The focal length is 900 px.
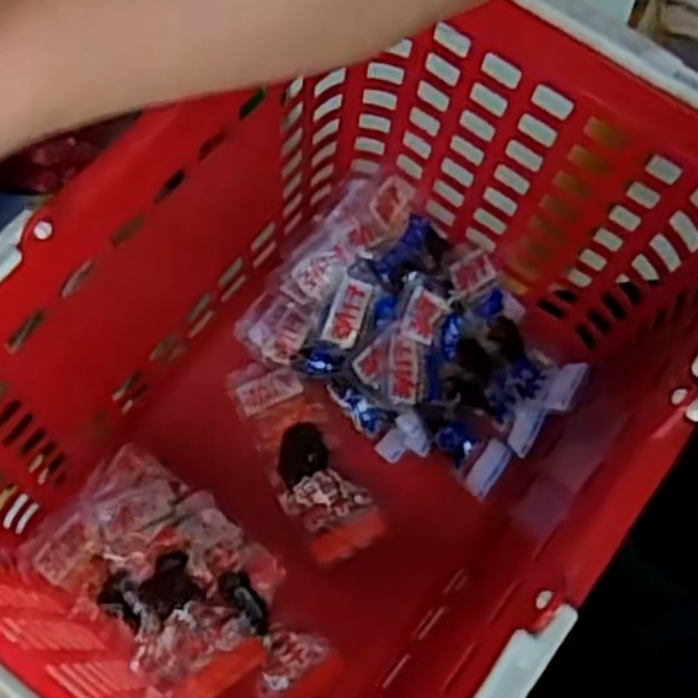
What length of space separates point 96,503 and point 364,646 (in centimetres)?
19.3

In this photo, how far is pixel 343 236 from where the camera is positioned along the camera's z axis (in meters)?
0.657

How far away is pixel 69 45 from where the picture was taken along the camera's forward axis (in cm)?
27.6

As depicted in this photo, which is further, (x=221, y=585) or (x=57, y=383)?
(x=221, y=585)

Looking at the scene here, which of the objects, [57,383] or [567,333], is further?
[567,333]

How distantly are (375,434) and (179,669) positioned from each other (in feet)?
0.679

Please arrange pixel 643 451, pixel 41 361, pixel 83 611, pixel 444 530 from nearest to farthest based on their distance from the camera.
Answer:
pixel 643 451 < pixel 41 361 < pixel 83 611 < pixel 444 530

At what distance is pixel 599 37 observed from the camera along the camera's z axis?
0.486m

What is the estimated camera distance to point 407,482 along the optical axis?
622 mm

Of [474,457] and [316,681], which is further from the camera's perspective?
[474,457]

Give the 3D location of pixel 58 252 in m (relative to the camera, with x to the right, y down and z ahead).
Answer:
(-0.138, -0.046, 0.423)

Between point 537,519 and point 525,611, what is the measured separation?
0.647ft

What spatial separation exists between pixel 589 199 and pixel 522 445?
0.569 ft

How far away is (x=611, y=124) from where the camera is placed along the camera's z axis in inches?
20.48

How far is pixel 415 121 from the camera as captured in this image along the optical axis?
0.604m

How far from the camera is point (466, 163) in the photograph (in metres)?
0.605

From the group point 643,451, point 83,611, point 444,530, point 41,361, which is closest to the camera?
point 643,451

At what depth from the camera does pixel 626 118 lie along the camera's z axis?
0.511 metres

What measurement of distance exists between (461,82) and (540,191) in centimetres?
8.7

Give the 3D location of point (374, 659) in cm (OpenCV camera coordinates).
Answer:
(1.6, 19.6, 56.6)

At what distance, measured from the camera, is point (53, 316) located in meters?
0.453

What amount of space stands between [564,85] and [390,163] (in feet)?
0.523

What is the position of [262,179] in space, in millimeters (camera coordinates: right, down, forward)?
(-57, -111, 592)
